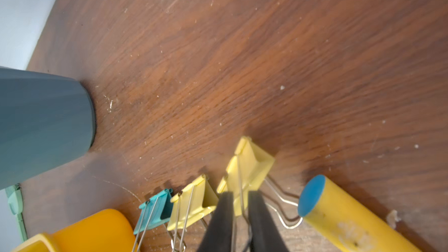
Where's the blue clip at pixel (163, 207) relative to you, gripper frame, all three ways?
(1) 7 cm to the right, 6 cm up, 4 cm forward (2) 7 cm to the right, 6 cm down, 4 cm forward (3) 7 cm to the left, 6 cm up, 4 cm forward (4) 7 cm to the left, 6 cm down, 4 cm forward
=> 4
What's the approach distance from the fingertips to the yellow clip at pixel (256, 161)? Roughly is fine.
=> 2 cm
In the wrist image, what vertical offset does the yellow clip at pixel (256, 161) have from the end effector's pointing axis? Roughly is fine.
=> 1 cm up
Relative to my gripper, is the yellow clip at pixel (256, 161) on the left or the right?
(1) right (2) left
=> 1
